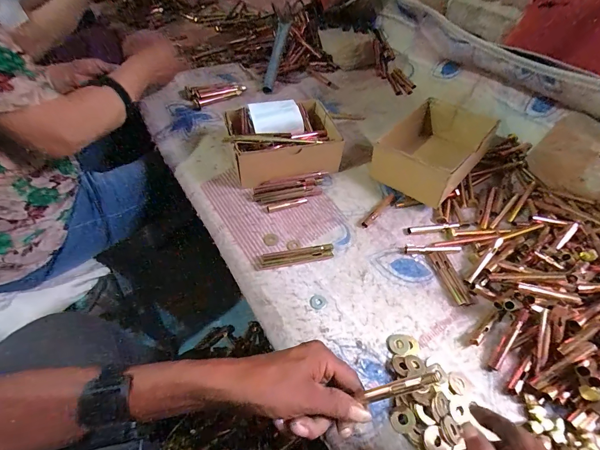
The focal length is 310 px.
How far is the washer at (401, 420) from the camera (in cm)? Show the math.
Endpoints: (403, 407), (403, 434)
Physical size ≈ 2.9 cm
Apparent size = 434 - 407 = 27 px
Distance = focal length * physical size / apparent size = 310 * 2.9 / 27 = 33.3 cm
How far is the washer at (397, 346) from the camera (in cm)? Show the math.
Endpoints: (386, 345), (411, 345)
Physical size ≈ 3.0 cm
Apparent size = 411 - 386 = 25 px
Distance = focal length * physical size / apparent size = 310 * 3.0 / 25 = 37.2 cm
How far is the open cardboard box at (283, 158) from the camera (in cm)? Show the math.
Endpoints: (233, 155), (342, 136)
Physical size ≈ 19.0 cm
Apparent size = sqrt((342 - 233)^2 + (155 - 136)^2) = 111 px
Distance = focal length * physical size / apparent size = 310 * 19.0 / 111 = 53.1 cm
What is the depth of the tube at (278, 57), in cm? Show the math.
Endpoints: (285, 21), (266, 93)
Physical size ≈ 17.0 cm
Apparent size = sqrt((285 - 266)^2 + (93 - 21)^2) = 74 px
Distance = focal length * physical size / apparent size = 310 * 17.0 / 74 = 71.2 cm
